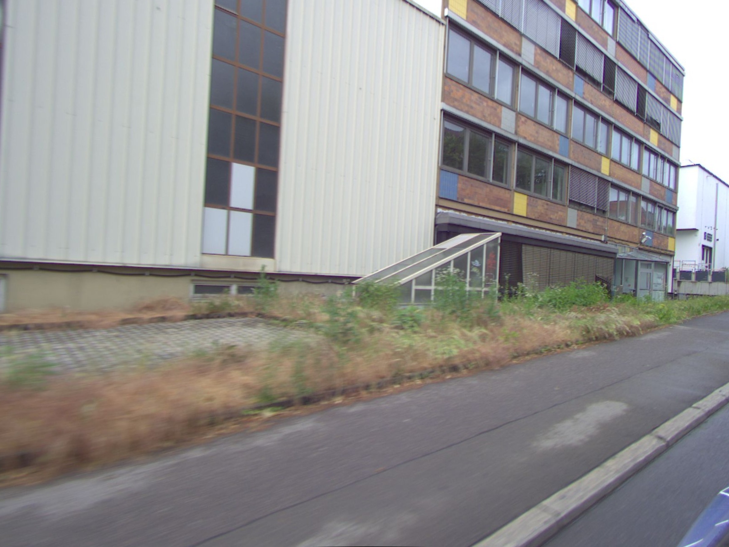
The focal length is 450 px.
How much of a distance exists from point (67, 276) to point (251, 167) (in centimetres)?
482

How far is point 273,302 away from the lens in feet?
36.4

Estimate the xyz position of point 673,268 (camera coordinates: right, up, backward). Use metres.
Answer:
(23.28, 0.37, -33.76)

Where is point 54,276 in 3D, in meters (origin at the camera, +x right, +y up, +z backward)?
(-6.27, -0.06, -9.26)

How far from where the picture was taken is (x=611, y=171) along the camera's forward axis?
25662 millimetres

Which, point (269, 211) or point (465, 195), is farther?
point (465, 195)

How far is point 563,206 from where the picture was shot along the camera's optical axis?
874 inches

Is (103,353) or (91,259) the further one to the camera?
(91,259)

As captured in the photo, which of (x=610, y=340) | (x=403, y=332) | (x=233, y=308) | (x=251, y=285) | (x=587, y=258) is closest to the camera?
(x=403, y=332)

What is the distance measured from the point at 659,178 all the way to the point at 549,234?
55.0 feet

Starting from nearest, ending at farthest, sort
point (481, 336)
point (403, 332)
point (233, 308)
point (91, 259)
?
point (403, 332) < point (481, 336) < point (91, 259) < point (233, 308)

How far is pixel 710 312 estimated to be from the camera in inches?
551

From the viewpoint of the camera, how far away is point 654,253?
2812 cm

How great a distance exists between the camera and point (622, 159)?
2694 cm

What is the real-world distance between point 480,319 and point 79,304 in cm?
811

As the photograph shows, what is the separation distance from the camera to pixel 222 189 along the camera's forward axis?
11.3 meters

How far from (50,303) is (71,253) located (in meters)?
1.03

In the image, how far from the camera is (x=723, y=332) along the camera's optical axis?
1009cm

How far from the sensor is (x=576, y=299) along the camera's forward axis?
45.9 ft

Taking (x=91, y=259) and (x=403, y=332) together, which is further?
(x=91, y=259)

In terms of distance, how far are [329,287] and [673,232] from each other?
31098 mm

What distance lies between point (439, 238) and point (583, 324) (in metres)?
8.25

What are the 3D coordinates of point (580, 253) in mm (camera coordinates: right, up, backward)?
(10791, 979, -22423)
